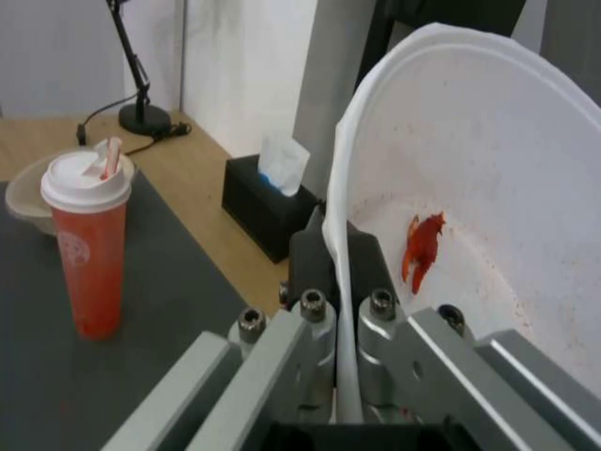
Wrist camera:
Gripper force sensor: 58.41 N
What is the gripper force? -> 58.41 N
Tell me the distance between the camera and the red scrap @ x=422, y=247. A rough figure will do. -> The distance from the camera to the red scrap @ x=422, y=247 comes out to 7 inches.
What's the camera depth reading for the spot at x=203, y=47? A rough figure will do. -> Looking through the camera, the spot at x=203, y=47 is about 39 inches away.
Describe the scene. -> A gripper holds the rim of a white container with a red scrap of food inside. On the left, a red cup with a white lid stands on a dark mat in front of a pale bowl. A black tissue box and the black base of a lamp are on the wooden surface behind.
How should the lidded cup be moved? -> Keep it upright and grip it gently.
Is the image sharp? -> No, it is a little soft and grainy, though the main objects are still clear.
